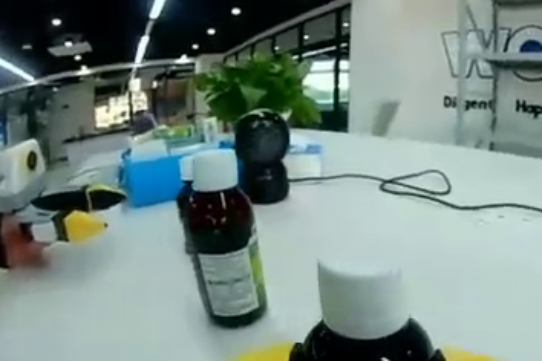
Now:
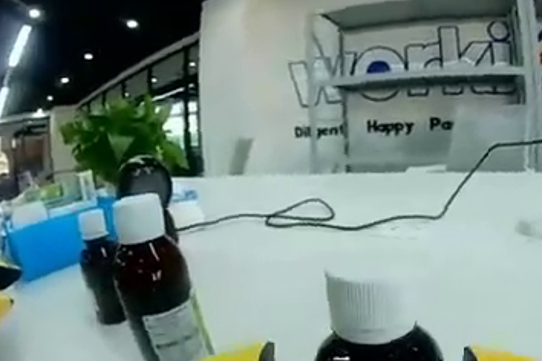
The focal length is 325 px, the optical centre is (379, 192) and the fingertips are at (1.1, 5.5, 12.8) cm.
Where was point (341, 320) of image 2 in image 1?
[330, 311]
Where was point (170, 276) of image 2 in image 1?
[235, 223]
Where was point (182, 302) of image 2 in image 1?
[240, 248]
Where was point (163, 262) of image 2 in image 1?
[230, 210]
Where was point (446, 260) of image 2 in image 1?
[538, 262]
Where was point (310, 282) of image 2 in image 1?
[396, 253]
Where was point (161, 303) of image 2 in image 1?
[221, 246]
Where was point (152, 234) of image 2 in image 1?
[223, 185]
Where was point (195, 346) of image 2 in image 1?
[243, 290]
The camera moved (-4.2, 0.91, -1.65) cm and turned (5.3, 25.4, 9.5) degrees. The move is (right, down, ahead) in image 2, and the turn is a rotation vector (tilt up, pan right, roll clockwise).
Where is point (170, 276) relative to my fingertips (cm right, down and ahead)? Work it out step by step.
Same point in image 1: (235, 223)
Lens distortion: too large to triangulate
Depth ≈ 14.1 cm
Right of the camera ≈ -11.0 cm
Down from the camera ≈ 4.4 cm
From the fingertips = (right, down, depth) - fingertips = (-11.0, 4.4, 14.1) - (1.1, 5.5, 12.8) = (-12.1, -1.1, 1.3) cm
Between the fingers? no
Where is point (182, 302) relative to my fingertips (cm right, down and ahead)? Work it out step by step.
Same point in image 1: (240, 248)
Lens distortion: too large to triangulate
Depth ≈ 14.5 cm
Right of the camera ≈ -10.6 cm
Down from the camera ≈ 5.9 cm
From the fingertips = (right, down, depth) - fingertips = (-10.6, 5.9, 14.5) - (1.1, 5.5, 12.8) = (-11.7, 0.4, 1.7) cm
Between the fingers? no
